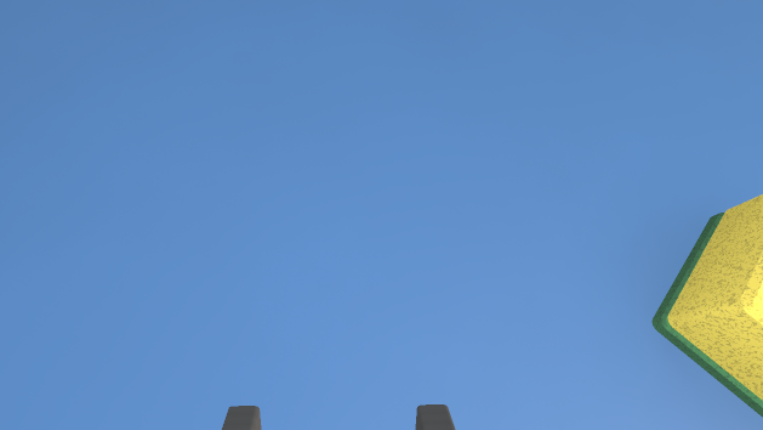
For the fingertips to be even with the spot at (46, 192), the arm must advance 6.6 cm.
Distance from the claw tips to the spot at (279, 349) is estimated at 4.2 cm.
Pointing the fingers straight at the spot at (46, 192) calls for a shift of 10.4 cm to the left and 4.1 cm up.
